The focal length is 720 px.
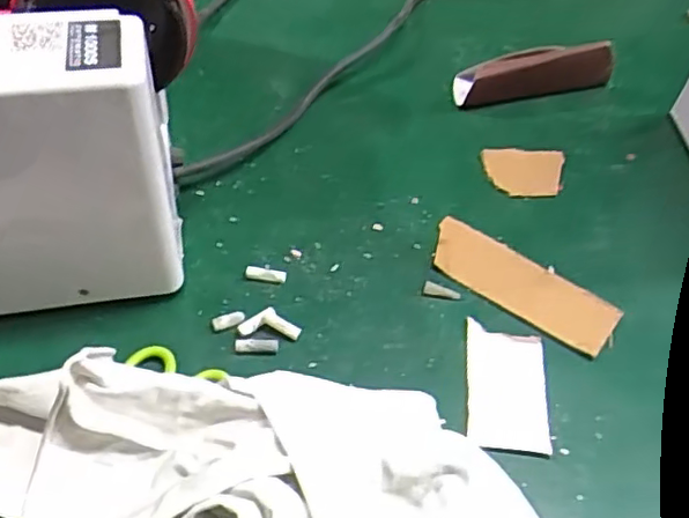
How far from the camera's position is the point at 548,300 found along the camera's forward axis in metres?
0.409

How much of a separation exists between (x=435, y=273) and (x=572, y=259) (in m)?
0.086

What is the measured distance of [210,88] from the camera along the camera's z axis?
526mm

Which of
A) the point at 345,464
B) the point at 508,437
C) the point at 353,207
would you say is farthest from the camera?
the point at 353,207

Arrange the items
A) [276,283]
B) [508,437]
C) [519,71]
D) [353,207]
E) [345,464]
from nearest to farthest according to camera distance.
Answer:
1. [345,464]
2. [508,437]
3. [276,283]
4. [353,207]
5. [519,71]

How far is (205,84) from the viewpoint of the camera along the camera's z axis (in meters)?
0.527

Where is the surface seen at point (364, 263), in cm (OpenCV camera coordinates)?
(1.2, 0.2, 42.2)

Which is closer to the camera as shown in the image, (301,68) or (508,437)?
(508,437)

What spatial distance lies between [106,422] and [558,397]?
224 millimetres

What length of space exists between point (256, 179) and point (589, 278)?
0.215 m

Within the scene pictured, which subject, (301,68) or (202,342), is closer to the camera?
(202,342)

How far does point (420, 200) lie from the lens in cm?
45.8

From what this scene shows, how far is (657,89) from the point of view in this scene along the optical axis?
0.541 meters

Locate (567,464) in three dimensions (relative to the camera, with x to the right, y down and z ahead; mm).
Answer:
(109, 100, 350)

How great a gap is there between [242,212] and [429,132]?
0.152m

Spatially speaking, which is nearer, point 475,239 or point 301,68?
point 475,239

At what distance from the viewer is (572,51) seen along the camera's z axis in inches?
20.38

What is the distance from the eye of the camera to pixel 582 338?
39.2 centimetres

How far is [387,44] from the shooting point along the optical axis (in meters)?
0.537

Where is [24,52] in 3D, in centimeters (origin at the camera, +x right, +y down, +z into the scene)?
(-13.2, -8.5, 29.5)

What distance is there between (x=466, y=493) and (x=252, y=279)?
0.171 m

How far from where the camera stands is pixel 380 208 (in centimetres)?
44.9

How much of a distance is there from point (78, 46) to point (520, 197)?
28.4cm
